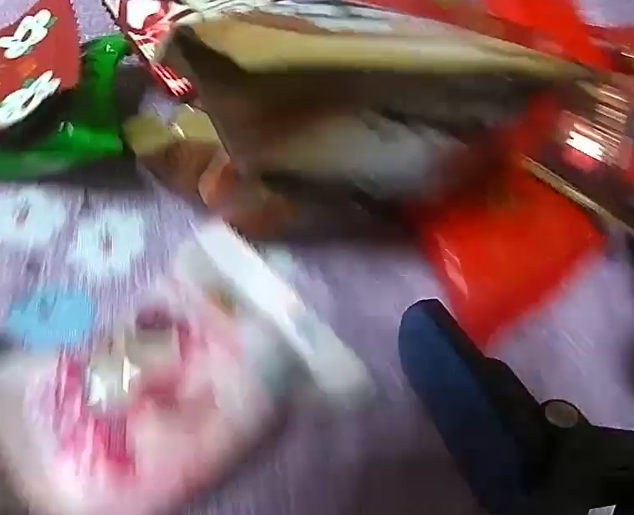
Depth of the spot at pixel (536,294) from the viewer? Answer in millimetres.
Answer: ~139 mm
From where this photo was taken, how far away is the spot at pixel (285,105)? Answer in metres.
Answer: ~0.086 m
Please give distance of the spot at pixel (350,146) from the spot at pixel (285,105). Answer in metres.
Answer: ~0.016 m
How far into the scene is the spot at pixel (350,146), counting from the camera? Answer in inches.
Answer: ~3.8 in
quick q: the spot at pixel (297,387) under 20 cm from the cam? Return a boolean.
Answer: true
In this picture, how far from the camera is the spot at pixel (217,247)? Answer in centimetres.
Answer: ~13.2 cm
